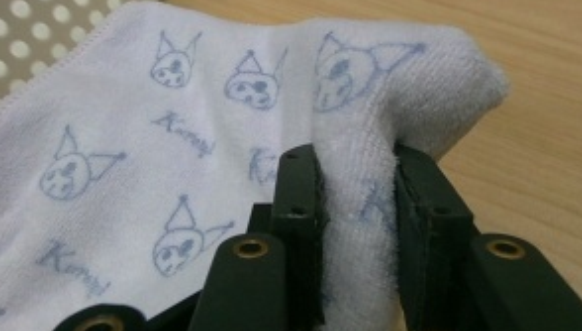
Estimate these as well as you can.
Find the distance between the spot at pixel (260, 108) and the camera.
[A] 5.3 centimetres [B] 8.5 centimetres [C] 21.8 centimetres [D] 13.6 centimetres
D
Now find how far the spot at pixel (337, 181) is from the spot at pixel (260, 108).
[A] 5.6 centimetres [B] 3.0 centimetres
A
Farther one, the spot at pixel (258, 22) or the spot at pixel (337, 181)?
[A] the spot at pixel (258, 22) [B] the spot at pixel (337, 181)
A
